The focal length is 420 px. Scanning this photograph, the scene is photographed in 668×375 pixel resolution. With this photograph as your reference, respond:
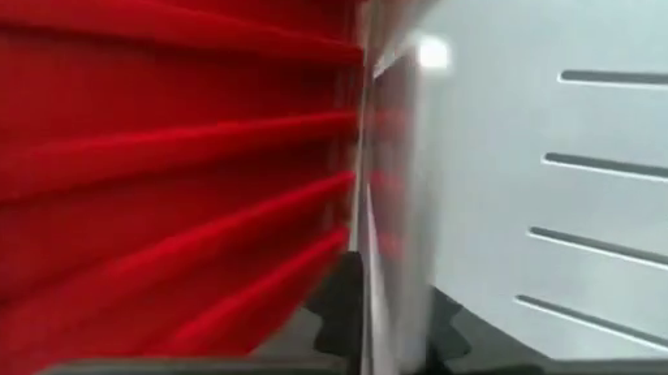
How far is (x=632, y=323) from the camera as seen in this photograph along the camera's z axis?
0.609 feet

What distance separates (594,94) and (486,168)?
0.053 metres

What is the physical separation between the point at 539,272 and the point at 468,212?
0.141 ft

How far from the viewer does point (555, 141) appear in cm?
18.6

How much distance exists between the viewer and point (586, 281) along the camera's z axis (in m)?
0.191

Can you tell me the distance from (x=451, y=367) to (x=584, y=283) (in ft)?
0.556

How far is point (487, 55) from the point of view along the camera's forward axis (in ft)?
0.630

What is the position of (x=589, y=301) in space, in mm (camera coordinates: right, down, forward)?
(117, 52, 192)

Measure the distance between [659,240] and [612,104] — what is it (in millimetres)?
60

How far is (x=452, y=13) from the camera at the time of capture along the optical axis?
196 millimetres

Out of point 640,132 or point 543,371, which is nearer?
point 543,371

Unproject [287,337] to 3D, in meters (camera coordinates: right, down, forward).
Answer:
(-0.007, 0.023, 0.063)

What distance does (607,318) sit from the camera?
0.190 metres

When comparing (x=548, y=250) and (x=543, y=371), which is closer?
(x=543, y=371)

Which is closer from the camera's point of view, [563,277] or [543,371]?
[543,371]

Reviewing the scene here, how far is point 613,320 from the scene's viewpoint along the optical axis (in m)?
0.189

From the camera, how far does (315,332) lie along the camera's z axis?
0.212 feet

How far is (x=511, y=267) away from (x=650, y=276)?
5.5 cm

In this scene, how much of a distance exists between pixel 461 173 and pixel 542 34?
0.228 ft

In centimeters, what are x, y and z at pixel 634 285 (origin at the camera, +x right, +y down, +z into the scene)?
(13.1, 4.3, 18.2)

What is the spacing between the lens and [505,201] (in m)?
0.200
